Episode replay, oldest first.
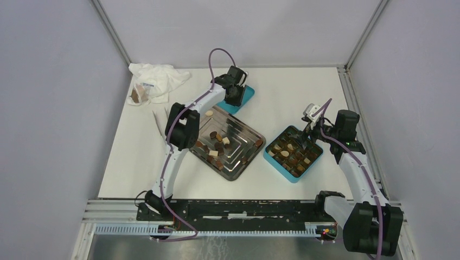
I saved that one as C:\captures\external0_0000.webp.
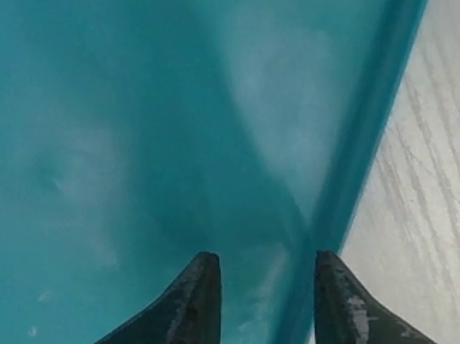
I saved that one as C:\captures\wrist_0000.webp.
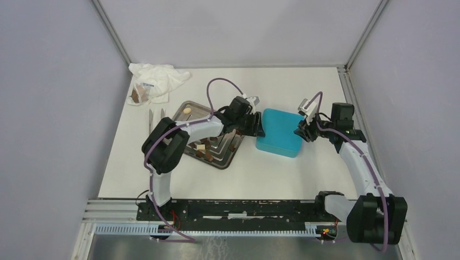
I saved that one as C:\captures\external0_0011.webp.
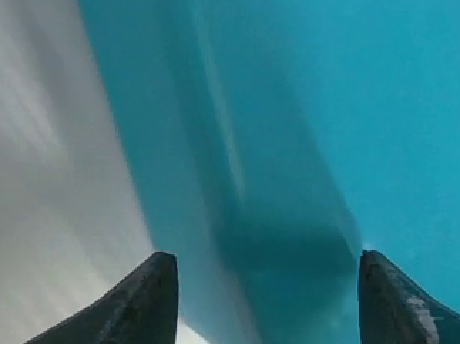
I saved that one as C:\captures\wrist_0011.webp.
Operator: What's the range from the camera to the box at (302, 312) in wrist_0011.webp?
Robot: approx. 13.8 cm
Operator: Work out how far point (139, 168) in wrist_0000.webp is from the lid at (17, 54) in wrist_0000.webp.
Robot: approx. 3.7 cm
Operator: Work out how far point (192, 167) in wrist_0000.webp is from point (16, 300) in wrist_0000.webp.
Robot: approx. 5.8 cm
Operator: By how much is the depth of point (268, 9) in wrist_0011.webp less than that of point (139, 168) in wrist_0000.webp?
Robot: 2.8 cm
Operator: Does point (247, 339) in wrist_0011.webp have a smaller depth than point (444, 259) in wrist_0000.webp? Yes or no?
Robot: yes
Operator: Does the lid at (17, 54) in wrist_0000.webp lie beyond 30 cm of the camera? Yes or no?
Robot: no
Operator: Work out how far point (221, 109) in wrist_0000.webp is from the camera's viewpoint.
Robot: approx. 14.8 cm
